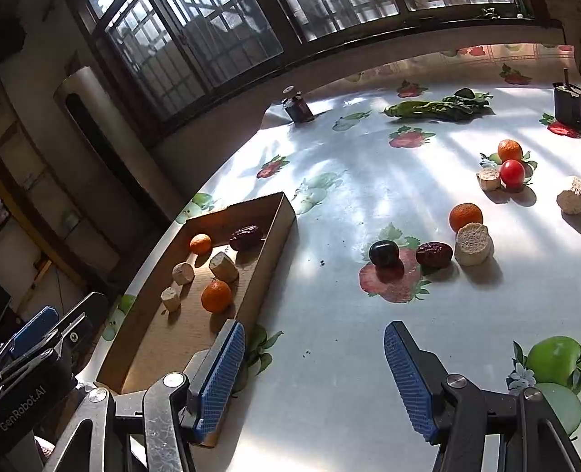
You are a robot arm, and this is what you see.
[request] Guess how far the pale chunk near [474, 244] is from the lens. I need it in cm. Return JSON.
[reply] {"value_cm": 18.6}
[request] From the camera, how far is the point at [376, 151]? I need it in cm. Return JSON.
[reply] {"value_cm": 39.8}
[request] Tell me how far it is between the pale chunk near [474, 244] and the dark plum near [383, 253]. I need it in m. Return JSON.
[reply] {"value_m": 0.079}
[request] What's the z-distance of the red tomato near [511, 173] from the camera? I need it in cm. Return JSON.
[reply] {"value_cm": 21.3}
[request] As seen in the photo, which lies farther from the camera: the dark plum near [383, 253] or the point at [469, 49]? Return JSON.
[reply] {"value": "point at [469, 49]"}
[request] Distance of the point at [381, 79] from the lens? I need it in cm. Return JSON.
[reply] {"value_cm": 60.0}
